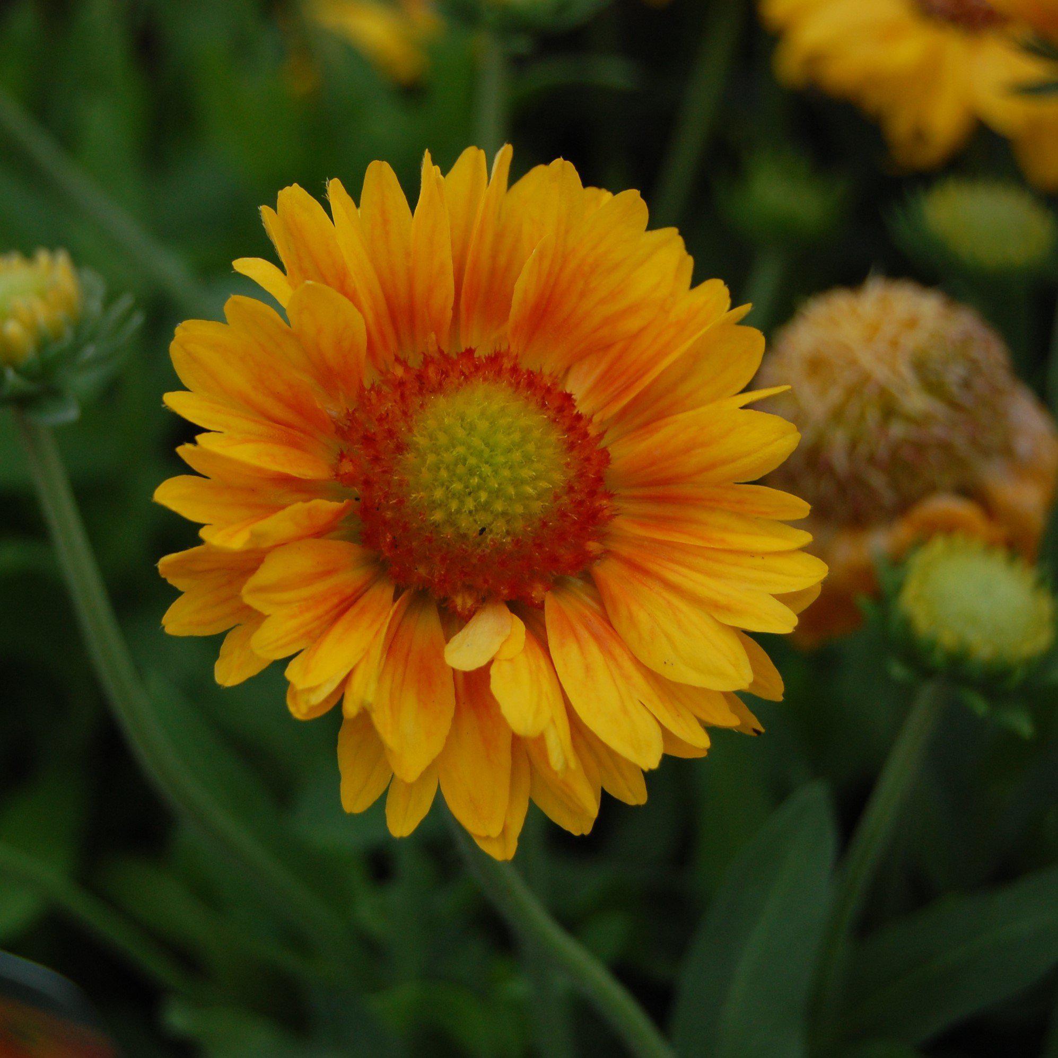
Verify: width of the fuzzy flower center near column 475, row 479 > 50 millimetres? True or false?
false
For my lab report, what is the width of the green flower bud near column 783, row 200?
15 millimetres
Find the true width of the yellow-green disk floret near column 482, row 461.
17 millimetres
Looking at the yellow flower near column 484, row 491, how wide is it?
67 millimetres
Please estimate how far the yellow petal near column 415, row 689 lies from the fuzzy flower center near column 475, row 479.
26 millimetres
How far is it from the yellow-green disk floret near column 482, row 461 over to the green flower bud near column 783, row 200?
123 millimetres
